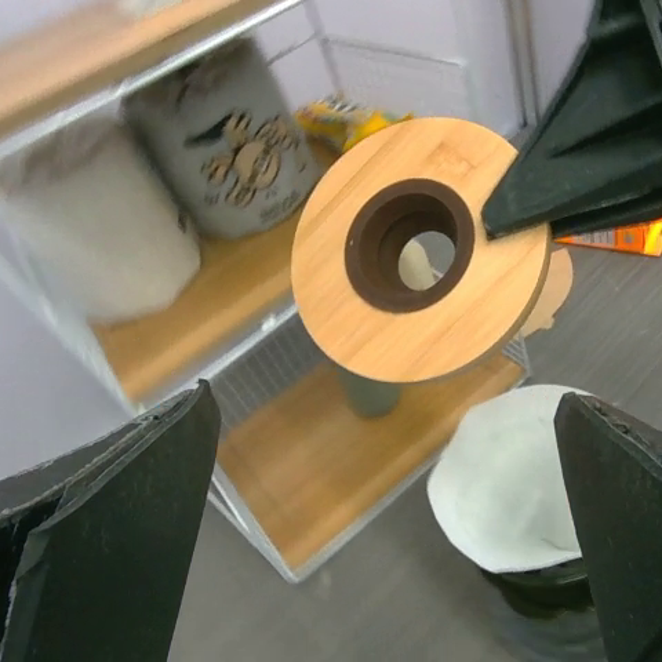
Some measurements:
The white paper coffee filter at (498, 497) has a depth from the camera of 352 millimeters.
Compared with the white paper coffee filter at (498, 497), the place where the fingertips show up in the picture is higher.
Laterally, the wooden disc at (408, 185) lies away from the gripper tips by 6 millimeters to the right.
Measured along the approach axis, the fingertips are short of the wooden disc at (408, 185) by 136 millimeters.
